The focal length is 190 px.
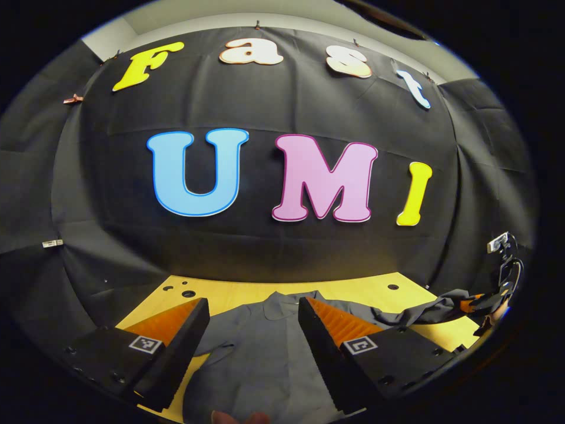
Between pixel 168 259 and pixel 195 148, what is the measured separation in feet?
1.66

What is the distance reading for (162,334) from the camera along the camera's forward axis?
67 mm

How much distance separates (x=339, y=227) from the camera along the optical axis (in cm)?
63.7

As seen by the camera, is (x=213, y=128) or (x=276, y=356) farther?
(x=213, y=128)

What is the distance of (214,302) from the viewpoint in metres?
0.54

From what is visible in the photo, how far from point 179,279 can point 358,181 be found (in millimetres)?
811

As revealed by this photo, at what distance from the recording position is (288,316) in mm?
506

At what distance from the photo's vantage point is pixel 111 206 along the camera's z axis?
498mm

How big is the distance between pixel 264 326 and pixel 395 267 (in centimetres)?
65.0

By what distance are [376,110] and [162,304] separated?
1.10 meters

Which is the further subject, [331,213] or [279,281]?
[279,281]

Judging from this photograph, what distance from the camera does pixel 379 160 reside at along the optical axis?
1.912ft

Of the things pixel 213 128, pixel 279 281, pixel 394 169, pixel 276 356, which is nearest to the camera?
pixel 276 356

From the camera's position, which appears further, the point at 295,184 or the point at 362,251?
the point at 362,251

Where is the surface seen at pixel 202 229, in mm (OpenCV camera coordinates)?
(-267, 69, 591)

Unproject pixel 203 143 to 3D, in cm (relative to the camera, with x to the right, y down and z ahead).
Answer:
(-23.8, -24.5, 51.6)

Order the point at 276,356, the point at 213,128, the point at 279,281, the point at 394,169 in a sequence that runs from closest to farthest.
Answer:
the point at 276,356, the point at 213,128, the point at 394,169, the point at 279,281

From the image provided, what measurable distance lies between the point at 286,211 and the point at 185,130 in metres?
0.45

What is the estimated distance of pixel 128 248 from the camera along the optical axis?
22.33 inches

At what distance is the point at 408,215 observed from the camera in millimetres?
650

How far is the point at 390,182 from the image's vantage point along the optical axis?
1.993 feet

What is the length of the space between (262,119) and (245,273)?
63.0 cm

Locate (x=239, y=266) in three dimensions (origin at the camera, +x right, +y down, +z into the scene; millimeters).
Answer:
(-159, 234, 669)
